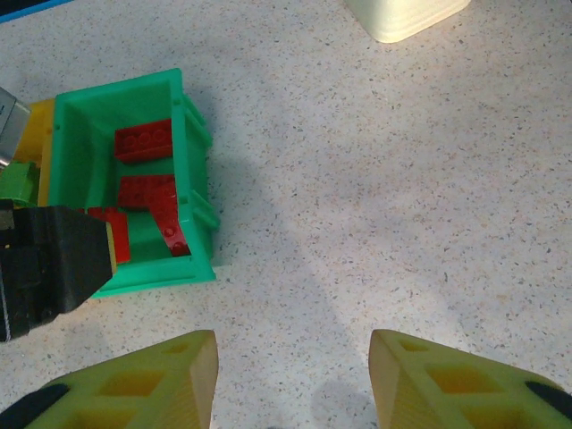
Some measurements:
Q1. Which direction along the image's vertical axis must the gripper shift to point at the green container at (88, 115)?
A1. up

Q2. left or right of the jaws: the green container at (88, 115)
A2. left

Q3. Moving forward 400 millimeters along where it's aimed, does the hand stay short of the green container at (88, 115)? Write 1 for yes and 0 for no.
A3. 0

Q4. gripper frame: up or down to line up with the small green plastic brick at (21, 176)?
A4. down

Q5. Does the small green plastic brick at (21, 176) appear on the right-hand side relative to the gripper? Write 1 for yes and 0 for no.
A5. 0

